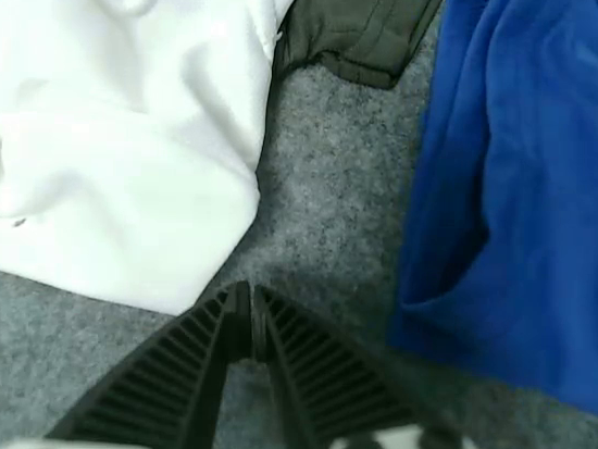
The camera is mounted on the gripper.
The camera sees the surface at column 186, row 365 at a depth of 9.6 cm.
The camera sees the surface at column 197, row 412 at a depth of 8.5 cm.
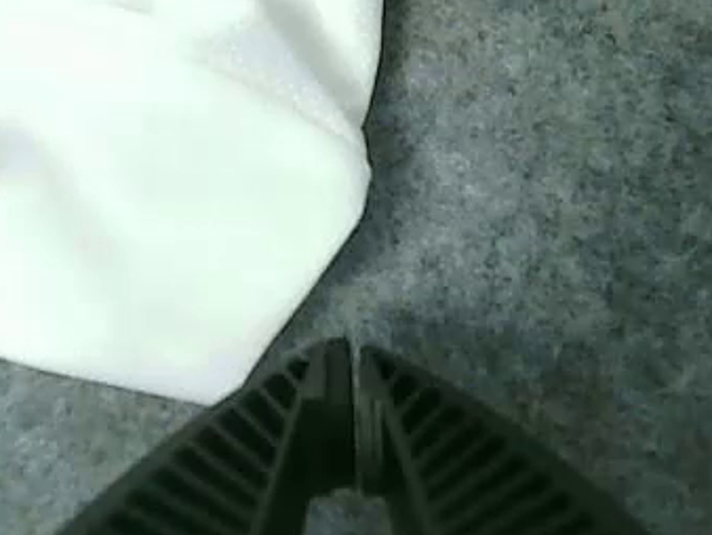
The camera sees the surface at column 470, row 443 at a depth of 10.6 cm.
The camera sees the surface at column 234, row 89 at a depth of 12.6 cm.
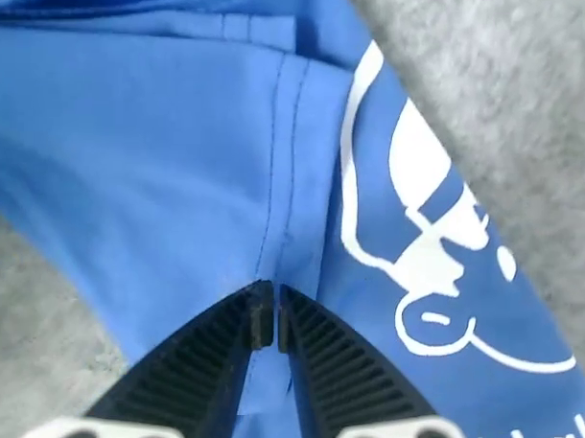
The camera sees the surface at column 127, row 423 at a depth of 7.6 cm.
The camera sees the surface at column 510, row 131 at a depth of 12.6 cm.
